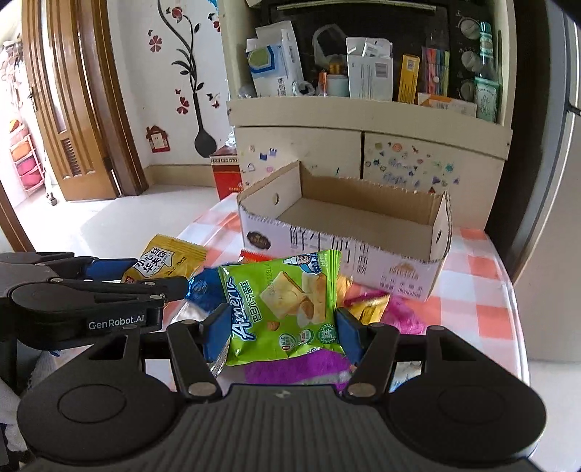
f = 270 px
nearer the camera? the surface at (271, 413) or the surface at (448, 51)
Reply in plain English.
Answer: From the camera's viewpoint, the closer of the surface at (271, 413) and the surface at (448, 51) is the surface at (271, 413).
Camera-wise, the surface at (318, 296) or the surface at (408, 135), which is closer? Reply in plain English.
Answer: Comparing the surface at (318, 296) and the surface at (408, 135), the smaller distance from the camera belongs to the surface at (318, 296).
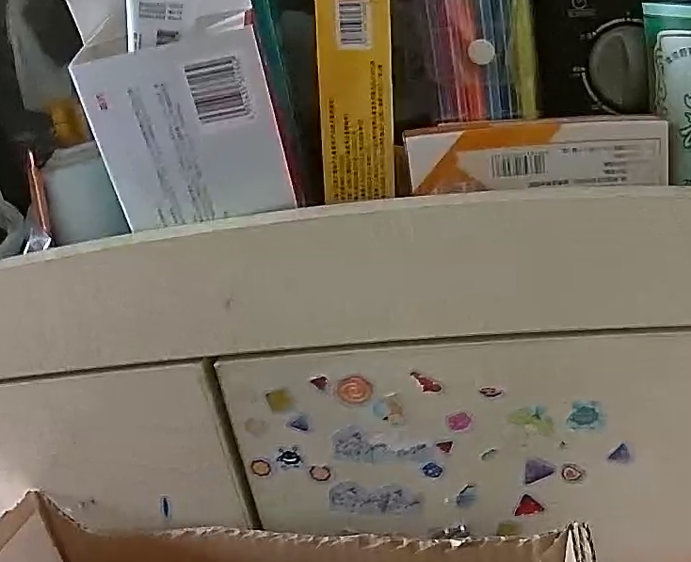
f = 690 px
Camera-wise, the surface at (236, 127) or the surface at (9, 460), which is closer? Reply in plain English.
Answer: Comparing the surface at (236, 127) and the surface at (9, 460), the smaller distance from the camera belongs to the surface at (236, 127).
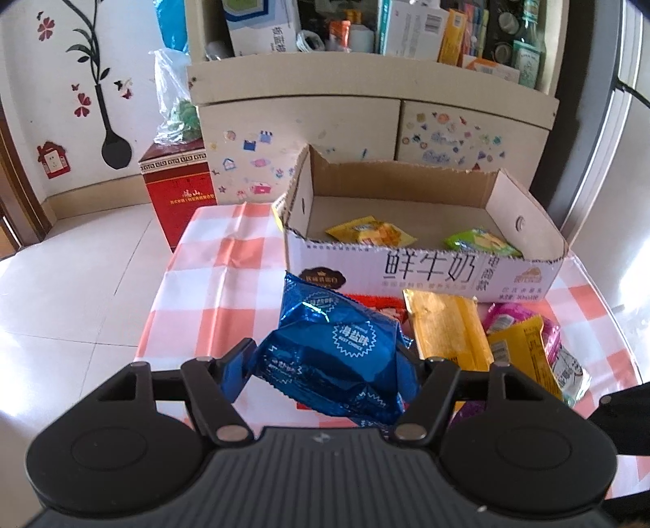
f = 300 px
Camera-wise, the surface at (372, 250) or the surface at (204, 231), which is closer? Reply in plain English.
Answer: Comparing the surface at (372, 250) and the surface at (204, 231), the smaller distance from the camera belongs to the surface at (372, 250).
